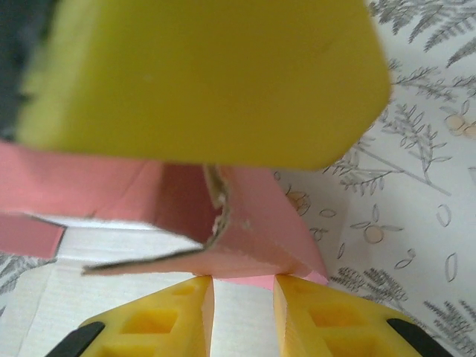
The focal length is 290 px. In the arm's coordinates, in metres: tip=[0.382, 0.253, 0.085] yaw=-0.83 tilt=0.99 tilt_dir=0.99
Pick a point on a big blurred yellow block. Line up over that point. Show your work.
Big blurred yellow block: at (200, 82)
Going straight down, the gripper lands at: (243, 288)
Gap right in the image ≈ 0.025 m (as if seen from straight overhead; perspective puts the point's pixel left of the landing spot)
Gap up in the image ≈ 0.006 m
Image right, in the arm's axes = (cos(yaw), sin(yaw)) = (cos(-0.83), sin(-0.83)) = (0.675, -0.738)
Image up, in the arm's axes = (-sin(yaw), cos(yaw)) = (0.738, 0.675)
Move = gap right × image right + gap up × image up = 0.025 × (0.675, -0.738) + 0.006 × (0.738, 0.675) = (0.021, -0.014) m
Target = tip + move = (0.382, 0.253) + (0.021, -0.014) = (0.403, 0.239) m
Distance to move = √(0.021² + (-0.014)²) = 0.025 m
Lined up before the move (within 0.02 m)? 0.025 ≥ 0.02, so no
